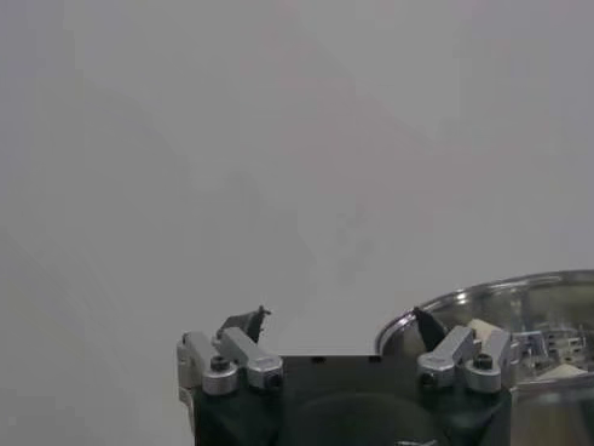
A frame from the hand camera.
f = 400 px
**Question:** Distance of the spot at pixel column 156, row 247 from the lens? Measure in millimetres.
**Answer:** 669 mm

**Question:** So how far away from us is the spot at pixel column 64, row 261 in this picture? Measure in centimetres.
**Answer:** 65 cm

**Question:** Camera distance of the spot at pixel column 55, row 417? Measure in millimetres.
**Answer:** 665 mm

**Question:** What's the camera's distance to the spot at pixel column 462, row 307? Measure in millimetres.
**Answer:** 507 mm

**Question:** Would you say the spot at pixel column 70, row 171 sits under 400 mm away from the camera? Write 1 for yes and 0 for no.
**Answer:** 0

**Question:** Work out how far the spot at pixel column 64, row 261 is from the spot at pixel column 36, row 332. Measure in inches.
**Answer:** 5 in

